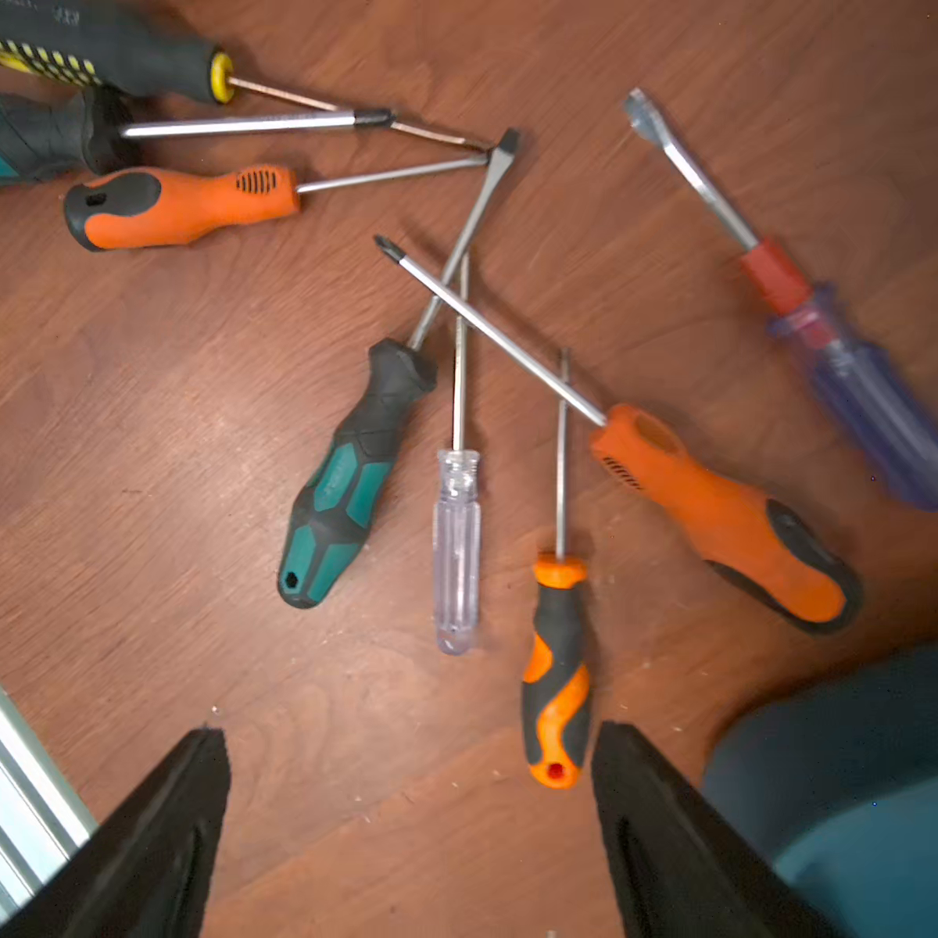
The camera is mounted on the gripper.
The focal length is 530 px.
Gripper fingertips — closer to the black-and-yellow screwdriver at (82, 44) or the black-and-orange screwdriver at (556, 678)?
black-and-orange screwdriver
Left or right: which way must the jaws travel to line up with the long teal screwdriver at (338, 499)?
left
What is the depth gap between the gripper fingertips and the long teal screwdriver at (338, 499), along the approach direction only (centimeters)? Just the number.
9.5
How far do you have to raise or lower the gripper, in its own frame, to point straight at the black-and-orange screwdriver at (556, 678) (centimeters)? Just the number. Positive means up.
-6.1
